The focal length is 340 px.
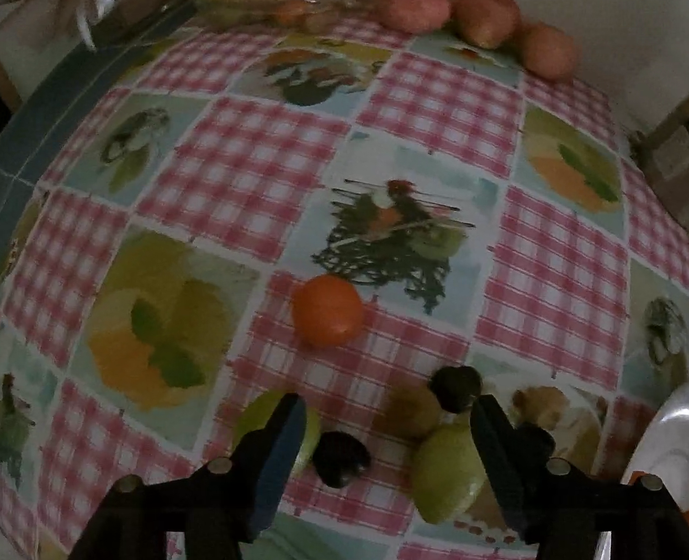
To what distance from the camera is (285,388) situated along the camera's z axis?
18.0cm

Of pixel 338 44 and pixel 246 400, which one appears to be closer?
pixel 246 400

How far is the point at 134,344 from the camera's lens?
0.186m

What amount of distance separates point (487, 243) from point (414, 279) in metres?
0.058

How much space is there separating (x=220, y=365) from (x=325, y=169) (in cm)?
14.4

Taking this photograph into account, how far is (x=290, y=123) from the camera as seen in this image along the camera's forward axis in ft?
0.795

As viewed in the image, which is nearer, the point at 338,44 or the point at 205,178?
the point at 205,178

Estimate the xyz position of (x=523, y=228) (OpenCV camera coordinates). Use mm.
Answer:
(126, -39, 216)

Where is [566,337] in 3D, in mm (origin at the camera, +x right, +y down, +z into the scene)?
(148, 36, 190)

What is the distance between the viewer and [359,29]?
11.79 inches

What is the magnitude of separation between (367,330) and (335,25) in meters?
0.334

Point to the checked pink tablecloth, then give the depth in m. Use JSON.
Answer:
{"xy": [247, 164], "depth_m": 0.229}

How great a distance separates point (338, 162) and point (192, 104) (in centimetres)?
15.6

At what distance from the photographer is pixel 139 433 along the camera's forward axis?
0.546 ft

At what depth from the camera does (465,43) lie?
29.9cm

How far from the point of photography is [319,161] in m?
0.230

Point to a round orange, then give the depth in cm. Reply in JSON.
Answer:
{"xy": [327, 311], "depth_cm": 16.5}

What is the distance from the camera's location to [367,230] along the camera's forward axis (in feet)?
0.698

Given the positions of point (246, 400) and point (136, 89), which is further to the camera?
point (136, 89)
